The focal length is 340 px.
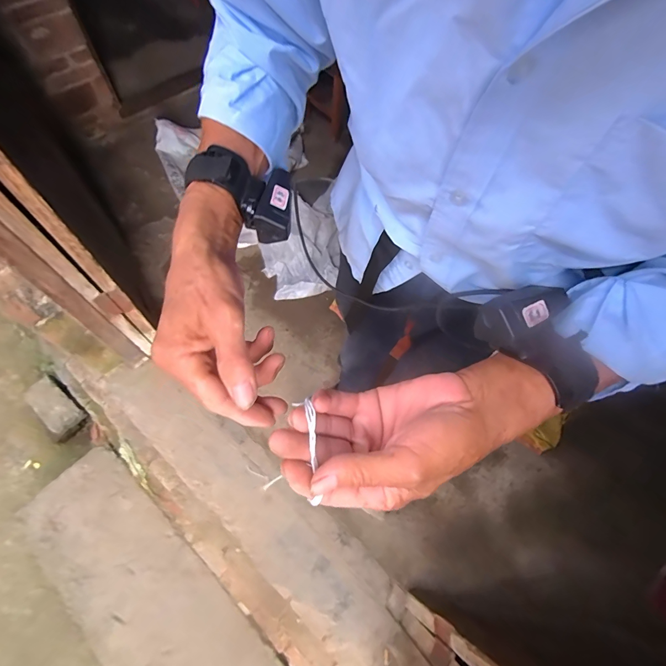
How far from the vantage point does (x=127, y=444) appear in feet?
4.094

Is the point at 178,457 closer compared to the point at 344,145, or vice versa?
the point at 178,457

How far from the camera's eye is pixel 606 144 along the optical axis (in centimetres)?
17.5

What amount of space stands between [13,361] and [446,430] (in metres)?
2.015

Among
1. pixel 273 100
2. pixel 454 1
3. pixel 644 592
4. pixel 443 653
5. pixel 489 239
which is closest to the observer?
pixel 454 1

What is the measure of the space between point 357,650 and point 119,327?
115.4cm

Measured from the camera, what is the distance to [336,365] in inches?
52.24

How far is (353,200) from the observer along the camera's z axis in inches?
17.78

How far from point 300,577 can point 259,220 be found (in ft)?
3.456

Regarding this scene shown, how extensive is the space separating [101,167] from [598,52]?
214.3 centimetres

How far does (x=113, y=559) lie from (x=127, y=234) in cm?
131.4

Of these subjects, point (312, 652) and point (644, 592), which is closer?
point (312, 652)

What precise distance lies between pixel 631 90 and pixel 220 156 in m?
0.263

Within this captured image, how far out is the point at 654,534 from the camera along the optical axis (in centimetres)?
123.5

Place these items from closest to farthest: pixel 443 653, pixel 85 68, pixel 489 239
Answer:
1. pixel 489 239
2. pixel 443 653
3. pixel 85 68

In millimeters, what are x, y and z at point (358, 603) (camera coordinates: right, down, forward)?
(70, 751, 952)

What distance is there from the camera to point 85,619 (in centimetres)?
100.2

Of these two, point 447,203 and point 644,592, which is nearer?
point 447,203

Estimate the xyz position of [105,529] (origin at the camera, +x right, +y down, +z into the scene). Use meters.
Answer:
(-0.739, 0.636, 1.113)

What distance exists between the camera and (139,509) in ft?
3.826

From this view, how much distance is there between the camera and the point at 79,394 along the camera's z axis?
136.7 centimetres

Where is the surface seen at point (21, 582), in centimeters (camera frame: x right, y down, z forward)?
(-108.1, 86.6, 119.2)

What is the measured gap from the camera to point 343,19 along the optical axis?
0.665 ft
